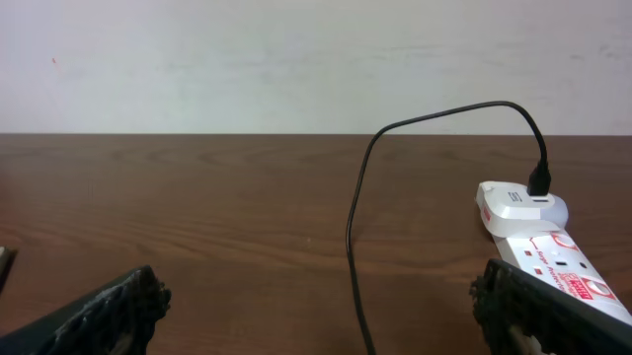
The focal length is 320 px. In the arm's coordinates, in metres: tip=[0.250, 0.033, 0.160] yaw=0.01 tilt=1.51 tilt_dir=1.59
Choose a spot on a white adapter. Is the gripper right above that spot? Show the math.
White adapter: pixel (525, 218)
Spot straight below the gripper: below the image
Error right in the image ≈ 0.187 m
Error up in the image ≈ 0.178 m
Image right, in the arm's axes = (cos(yaw), sin(yaw)) = (cos(0.01), sin(0.01)) = (1.000, 0.010)
Image up, in the arm's axes = (-sin(yaw), cos(yaw)) = (-0.010, 1.000)
Move = error right * image right + error up * image up = 0.187 * (1.000, 0.010) + 0.178 * (-0.010, 1.000) = (0.185, 0.180) m
Target = tip + move = (0.250, 0.033) + (0.185, 0.180) = (0.435, 0.213) m
Distance to move = sqrt(0.185^2 + 0.180^2) = 0.258 m
Lined up (within 0.02 m)? 0.258 >= 0.02, so no
